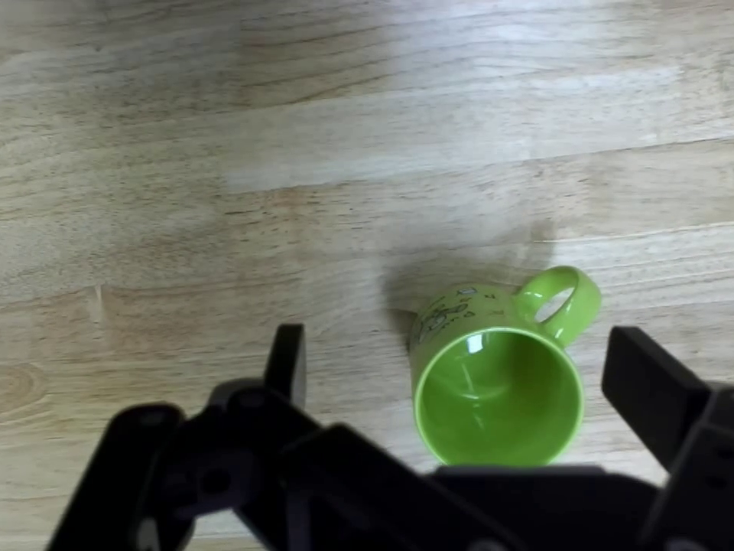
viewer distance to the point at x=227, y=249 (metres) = 0.372
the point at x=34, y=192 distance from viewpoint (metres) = 0.369
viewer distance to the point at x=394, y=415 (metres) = 0.394
